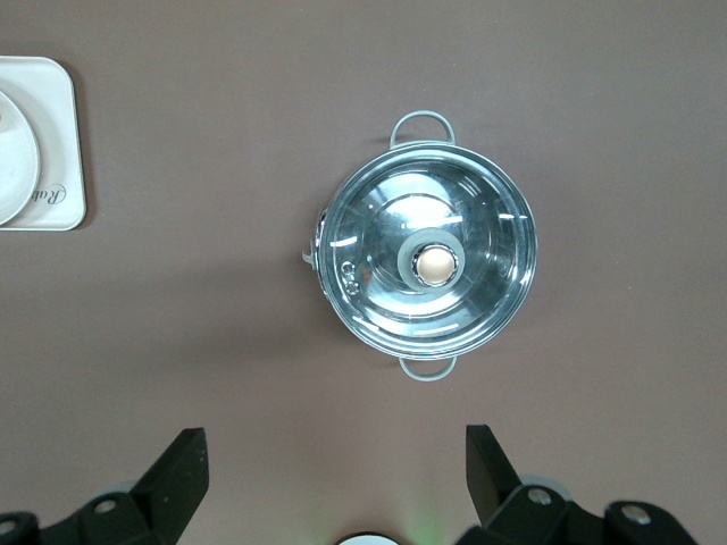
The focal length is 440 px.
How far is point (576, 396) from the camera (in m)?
0.660
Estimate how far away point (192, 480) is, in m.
0.137
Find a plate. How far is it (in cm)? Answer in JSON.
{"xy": [18, 144], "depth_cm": 58.2}
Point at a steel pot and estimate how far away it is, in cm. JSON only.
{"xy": [425, 243], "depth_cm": 44.6}
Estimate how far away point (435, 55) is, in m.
0.569
